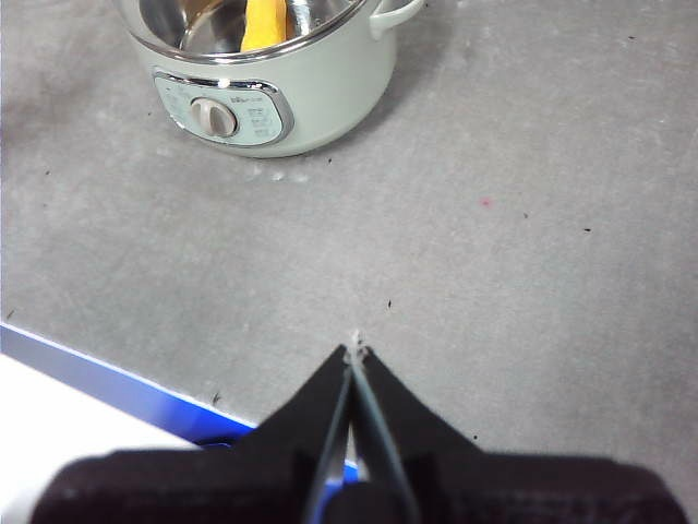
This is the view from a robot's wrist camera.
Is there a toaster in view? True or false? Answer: False.
Is the pot @ (273,92) more distant from the camera than 0.3 meters? True or false? Answer: True.
